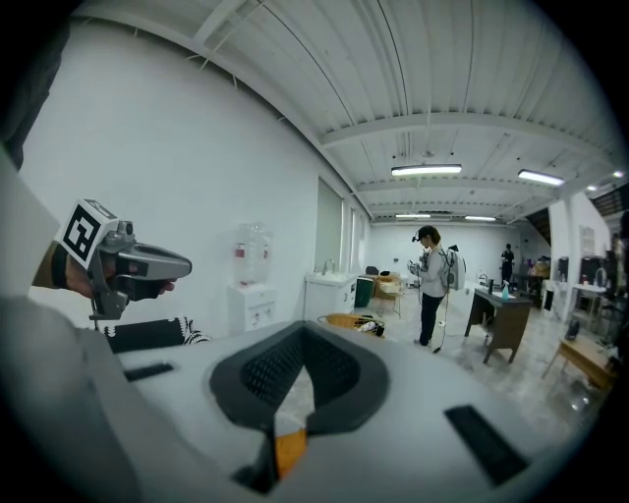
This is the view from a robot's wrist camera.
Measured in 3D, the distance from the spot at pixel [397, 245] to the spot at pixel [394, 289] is 251.9 centimetres.
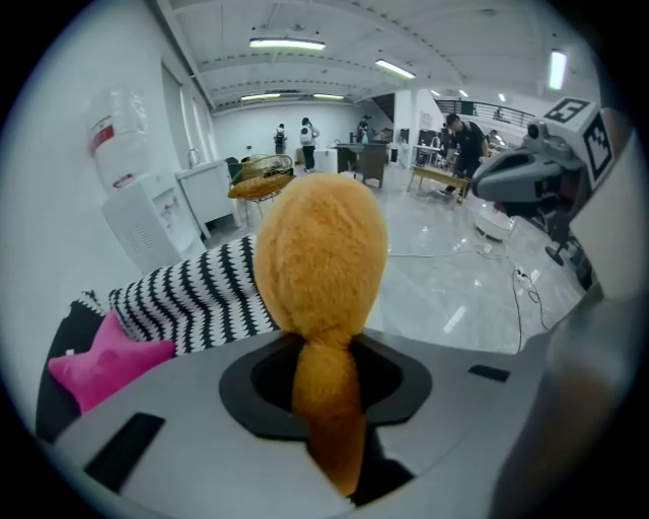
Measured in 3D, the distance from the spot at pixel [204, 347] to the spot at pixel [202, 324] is 7.5 centimetres.
